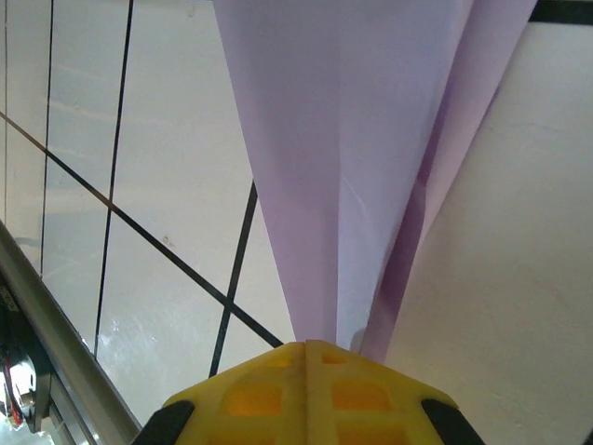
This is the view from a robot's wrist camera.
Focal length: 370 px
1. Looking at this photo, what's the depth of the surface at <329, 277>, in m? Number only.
0.104
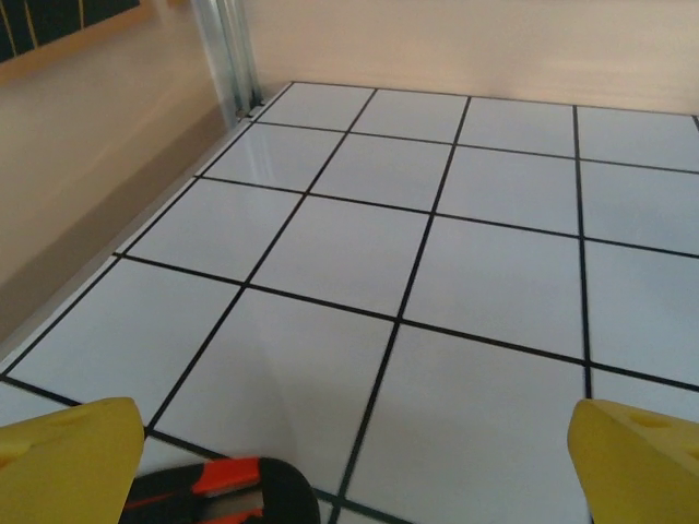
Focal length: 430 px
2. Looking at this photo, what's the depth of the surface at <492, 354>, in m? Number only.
0.230
